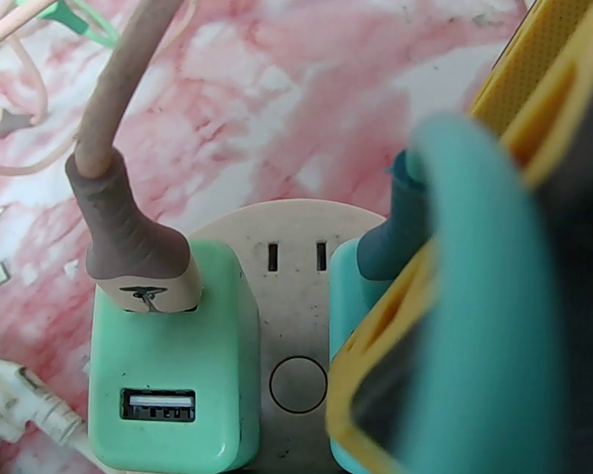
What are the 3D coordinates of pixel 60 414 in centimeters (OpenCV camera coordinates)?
(-7.4, 5.5, 13.6)

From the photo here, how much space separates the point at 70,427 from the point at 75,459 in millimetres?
17

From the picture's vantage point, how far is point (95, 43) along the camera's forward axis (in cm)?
20.6

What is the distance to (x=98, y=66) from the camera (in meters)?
0.200

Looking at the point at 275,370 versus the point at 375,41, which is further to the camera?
the point at 375,41

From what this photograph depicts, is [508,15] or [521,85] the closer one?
[521,85]

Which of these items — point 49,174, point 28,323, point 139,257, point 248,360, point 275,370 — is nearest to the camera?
point 139,257

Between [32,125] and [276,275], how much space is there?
0.143 m

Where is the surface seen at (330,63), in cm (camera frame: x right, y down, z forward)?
(1.3, -6.9, 18.9)

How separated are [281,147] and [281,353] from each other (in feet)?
0.275

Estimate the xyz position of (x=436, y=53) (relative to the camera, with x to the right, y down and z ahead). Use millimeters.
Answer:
(57, -76, 188)

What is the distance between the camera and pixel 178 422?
71 mm

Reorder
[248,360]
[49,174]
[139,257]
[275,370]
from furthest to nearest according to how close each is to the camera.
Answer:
[49,174], [275,370], [248,360], [139,257]

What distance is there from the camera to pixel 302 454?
10.8cm

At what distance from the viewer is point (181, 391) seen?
0.073 m

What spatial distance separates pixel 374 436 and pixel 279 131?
155 millimetres

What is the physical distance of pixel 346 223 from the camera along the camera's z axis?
13.0 cm

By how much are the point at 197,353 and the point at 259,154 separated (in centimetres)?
11.2

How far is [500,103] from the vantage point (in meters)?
0.078

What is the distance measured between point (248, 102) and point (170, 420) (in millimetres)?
139

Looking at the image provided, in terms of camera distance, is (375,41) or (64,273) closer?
(64,273)

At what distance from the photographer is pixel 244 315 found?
8.8 centimetres

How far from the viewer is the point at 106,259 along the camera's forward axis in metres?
0.064
